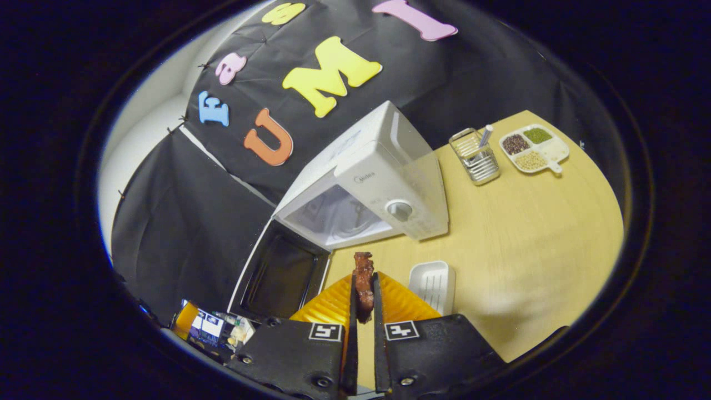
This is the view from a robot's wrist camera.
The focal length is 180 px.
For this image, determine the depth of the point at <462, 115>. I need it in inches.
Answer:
18.7 in
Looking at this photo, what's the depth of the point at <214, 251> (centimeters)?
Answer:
92.9 cm
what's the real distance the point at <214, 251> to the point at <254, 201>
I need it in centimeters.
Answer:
55.8 cm
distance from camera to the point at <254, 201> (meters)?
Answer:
1.012 m
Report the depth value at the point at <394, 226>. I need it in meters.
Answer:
0.327 m
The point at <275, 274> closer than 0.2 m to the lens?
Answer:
nope
